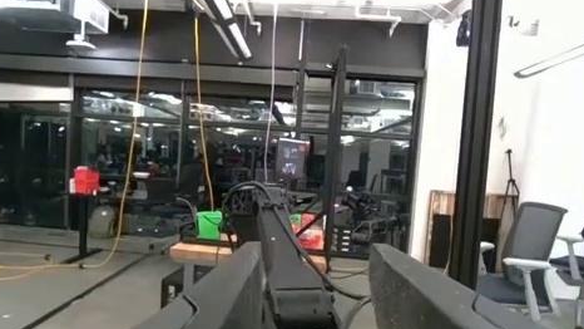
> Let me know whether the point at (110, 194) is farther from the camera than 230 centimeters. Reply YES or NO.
YES
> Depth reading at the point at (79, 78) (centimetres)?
498
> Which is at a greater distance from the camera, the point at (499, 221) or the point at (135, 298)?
point at (499, 221)
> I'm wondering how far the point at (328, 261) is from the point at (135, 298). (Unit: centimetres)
226
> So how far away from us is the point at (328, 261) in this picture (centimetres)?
204
